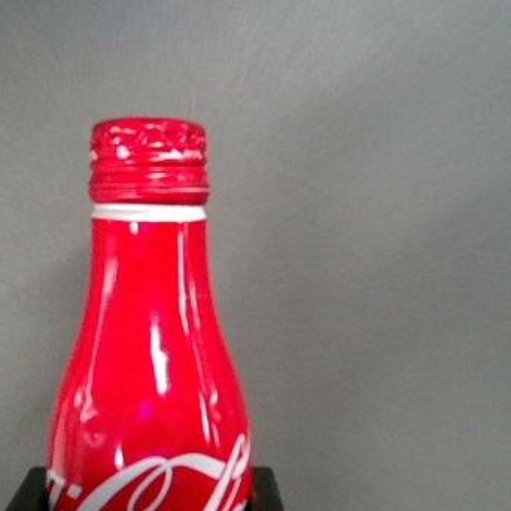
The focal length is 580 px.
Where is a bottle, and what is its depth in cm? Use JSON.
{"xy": [148, 450], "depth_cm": 11.9}
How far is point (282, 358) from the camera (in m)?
0.253
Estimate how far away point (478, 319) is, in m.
0.260
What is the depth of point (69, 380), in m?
0.131
